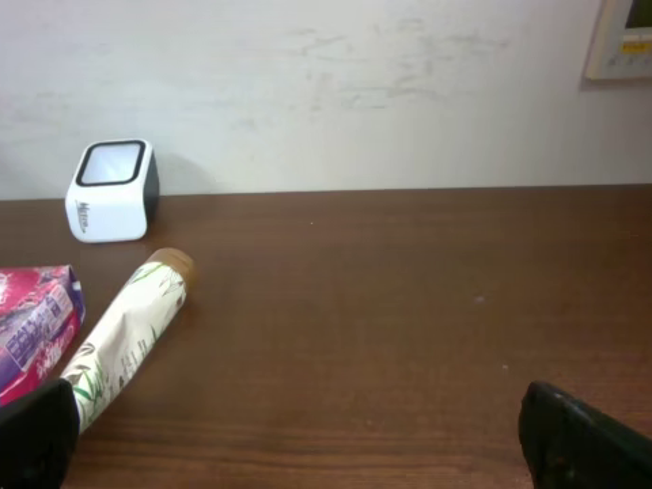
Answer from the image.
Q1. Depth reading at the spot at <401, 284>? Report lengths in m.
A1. about 0.430 m

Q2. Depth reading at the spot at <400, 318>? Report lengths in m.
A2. about 0.384 m

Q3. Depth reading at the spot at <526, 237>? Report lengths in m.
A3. about 0.509 m

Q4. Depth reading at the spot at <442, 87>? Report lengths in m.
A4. about 0.568 m

